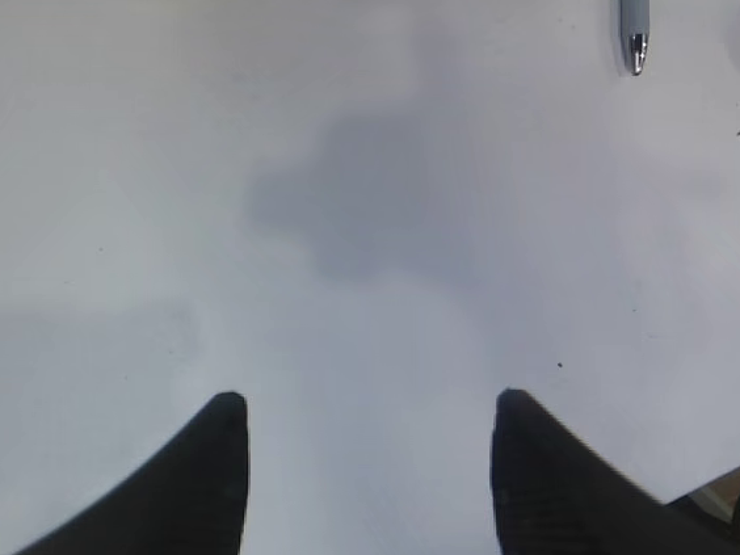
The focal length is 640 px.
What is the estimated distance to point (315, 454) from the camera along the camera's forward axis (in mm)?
253

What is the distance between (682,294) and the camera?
28.0 centimetres

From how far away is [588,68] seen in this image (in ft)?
0.926

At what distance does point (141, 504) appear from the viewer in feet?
0.265

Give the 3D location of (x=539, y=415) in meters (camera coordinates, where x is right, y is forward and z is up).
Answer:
(0.028, 0.107, -0.023)

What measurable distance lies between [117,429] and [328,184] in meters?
0.125

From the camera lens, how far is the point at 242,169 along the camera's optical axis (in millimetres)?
258

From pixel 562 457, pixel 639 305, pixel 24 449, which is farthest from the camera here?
pixel 639 305

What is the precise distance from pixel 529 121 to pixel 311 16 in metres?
0.102

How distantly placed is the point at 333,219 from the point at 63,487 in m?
0.143

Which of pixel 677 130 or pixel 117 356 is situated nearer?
pixel 117 356

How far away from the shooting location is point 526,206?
27.3 cm

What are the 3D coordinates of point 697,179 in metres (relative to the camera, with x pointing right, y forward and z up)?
(0.142, 0.285, 0.043)

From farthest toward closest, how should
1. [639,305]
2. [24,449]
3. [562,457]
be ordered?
[639,305] → [24,449] → [562,457]

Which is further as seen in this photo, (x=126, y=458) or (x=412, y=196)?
(x=412, y=196)

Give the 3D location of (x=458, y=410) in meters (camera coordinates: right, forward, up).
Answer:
(0.036, 0.262, -0.053)

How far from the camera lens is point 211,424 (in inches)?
4.04

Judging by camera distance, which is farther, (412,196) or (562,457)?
(412,196)

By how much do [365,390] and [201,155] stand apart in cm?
11.4

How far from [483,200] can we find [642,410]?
0.109m

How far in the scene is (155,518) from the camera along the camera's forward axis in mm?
77

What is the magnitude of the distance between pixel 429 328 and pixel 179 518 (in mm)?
189

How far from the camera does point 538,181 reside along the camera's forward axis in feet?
0.902
